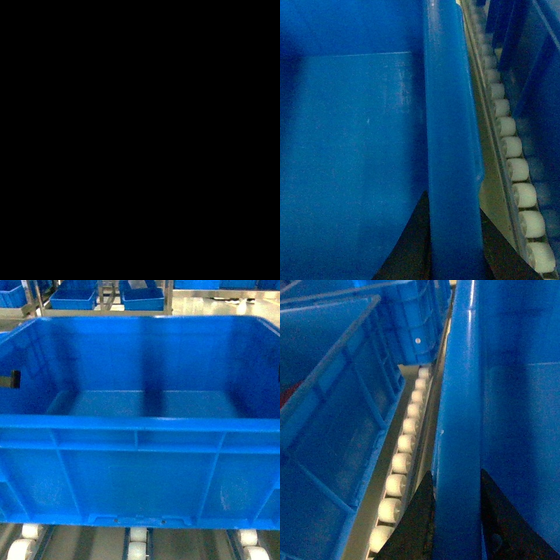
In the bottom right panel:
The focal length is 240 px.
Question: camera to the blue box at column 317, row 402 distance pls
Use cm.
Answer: around 24.8 centimetres

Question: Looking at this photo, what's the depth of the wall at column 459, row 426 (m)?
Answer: around 0.090 metres

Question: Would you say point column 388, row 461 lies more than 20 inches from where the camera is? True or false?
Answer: false

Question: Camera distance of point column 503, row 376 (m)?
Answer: around 0.300 metres

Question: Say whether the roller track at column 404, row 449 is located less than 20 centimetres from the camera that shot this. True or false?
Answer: false

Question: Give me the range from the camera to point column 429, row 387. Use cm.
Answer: around 47.8 centimetres

